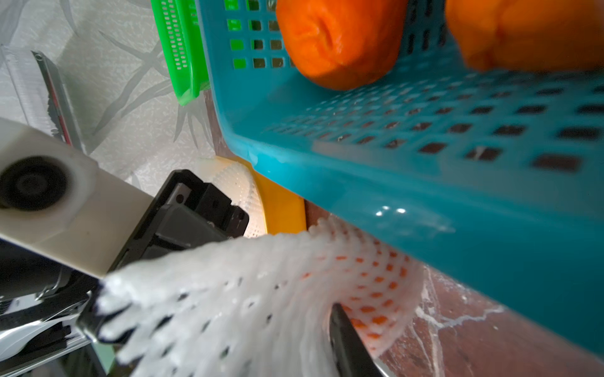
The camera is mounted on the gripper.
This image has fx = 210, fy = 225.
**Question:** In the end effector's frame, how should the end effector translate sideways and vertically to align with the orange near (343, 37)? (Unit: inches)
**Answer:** right by 0.9 in, up by 4.1 in

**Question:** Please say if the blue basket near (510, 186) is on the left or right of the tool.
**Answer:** right

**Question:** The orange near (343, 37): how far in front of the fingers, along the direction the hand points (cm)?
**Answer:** 5.9 cm

